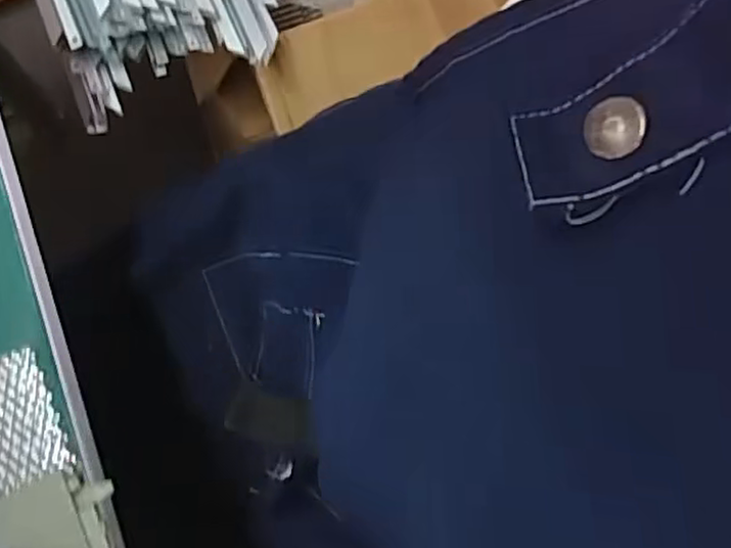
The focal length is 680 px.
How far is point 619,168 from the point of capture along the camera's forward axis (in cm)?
15.8

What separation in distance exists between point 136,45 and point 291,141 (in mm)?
198

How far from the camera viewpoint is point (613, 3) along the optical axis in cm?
17.6

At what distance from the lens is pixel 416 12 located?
1.926 feet

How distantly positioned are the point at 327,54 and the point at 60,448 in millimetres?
401

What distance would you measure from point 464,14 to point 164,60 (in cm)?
26.3

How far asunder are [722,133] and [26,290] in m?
0.333

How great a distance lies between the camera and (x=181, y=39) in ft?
1.712

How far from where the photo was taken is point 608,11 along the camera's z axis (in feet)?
0.584

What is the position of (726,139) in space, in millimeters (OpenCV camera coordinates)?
(72, -28, 143)

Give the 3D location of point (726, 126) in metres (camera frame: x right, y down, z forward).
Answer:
(0.072, -0.031, 0.143)

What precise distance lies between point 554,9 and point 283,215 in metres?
0.217

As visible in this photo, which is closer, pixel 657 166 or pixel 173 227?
pixel 657 166

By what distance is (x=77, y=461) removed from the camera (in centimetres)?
30.9

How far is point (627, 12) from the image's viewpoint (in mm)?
175

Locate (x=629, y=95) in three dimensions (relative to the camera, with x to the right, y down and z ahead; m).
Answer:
(0.060, -0.042, 0.159)

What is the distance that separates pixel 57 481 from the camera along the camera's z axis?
30.7 cm

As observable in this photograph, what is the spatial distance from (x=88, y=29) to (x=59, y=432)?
32.6 cm

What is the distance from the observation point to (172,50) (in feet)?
1.754
